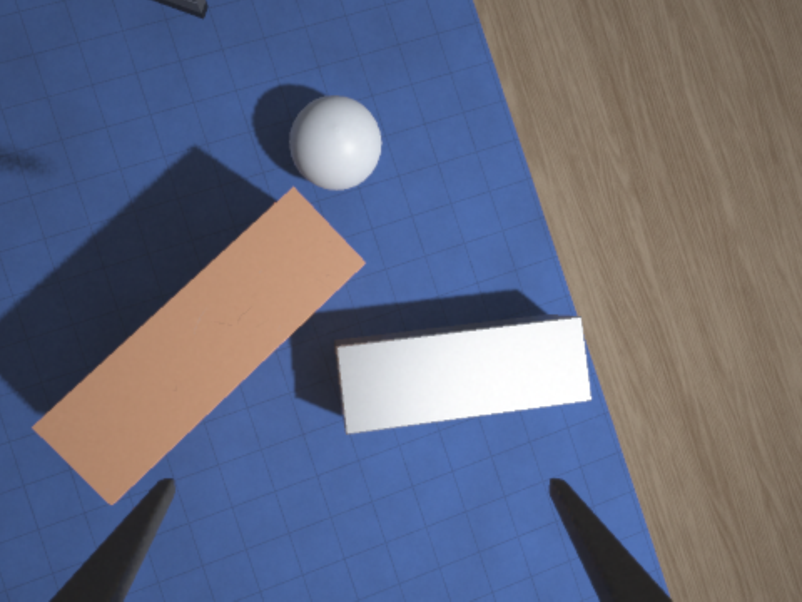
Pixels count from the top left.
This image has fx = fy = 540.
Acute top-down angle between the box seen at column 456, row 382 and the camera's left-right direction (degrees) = 6°
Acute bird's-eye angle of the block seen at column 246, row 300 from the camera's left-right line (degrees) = 44°
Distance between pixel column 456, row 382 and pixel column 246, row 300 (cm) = 13 cm
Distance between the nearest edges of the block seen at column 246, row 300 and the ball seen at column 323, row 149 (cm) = 2 cm
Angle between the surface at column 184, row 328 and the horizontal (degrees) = 0°
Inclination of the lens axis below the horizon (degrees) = 81°
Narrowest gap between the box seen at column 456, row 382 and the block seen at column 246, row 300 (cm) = 2 cm
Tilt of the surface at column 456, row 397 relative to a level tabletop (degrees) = 0°
